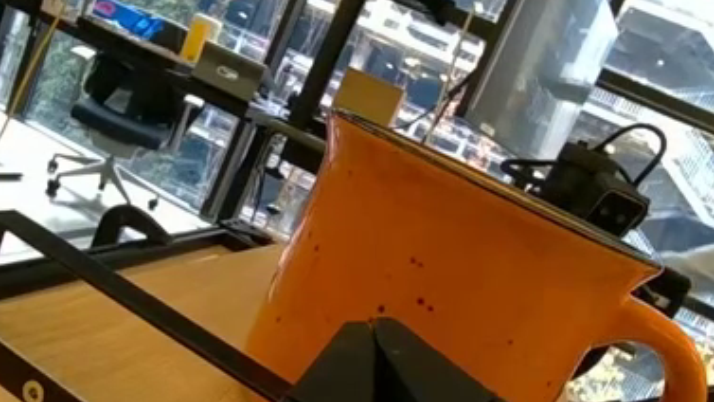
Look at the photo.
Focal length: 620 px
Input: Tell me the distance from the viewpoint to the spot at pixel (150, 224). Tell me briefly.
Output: I'd estimate 26.4 in.
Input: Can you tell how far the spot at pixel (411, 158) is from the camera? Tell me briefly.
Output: The camera is 6.3 in from the spot at pixel (411, 158).
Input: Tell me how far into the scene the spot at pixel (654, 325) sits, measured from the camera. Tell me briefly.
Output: Roughly 6.8 in from the viewpoint.
